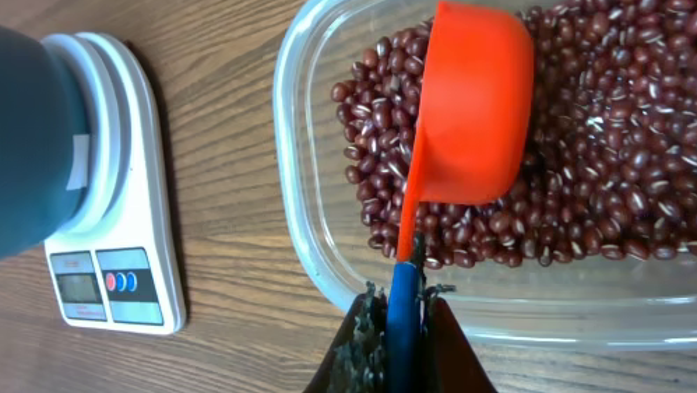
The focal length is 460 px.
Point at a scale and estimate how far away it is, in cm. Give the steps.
Pixel: (109, 248)
Endpoints: (80, 33), (122, 330)
Span in the image = √((122 − 80)² + (330 − 33)²) = 300 px
Actual span ≈ 21.3 cm
Distance = focal length × actual span / span in the image = 460 × 21.3 / 300 = 32.7 cm
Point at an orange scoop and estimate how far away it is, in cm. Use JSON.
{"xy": [479, 58], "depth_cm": 11.5}
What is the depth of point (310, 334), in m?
0.256
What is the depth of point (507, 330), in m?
0.131
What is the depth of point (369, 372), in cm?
6.4
